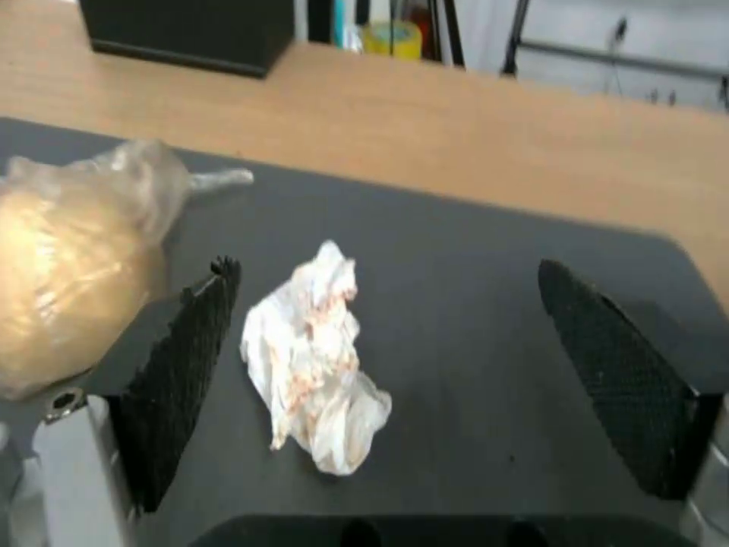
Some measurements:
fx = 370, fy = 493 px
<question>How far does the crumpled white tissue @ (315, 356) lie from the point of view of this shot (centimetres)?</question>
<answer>15.3 cm</answer>
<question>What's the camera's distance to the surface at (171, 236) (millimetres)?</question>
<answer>231 mm</answer>
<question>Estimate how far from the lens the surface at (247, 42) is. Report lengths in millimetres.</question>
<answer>384 mm</answer>
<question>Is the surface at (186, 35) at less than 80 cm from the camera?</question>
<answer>yes</answer>
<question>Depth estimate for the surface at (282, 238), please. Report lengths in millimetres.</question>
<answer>242 mm</answer>
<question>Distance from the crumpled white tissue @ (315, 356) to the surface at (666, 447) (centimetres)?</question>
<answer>11.4 cm</answer>
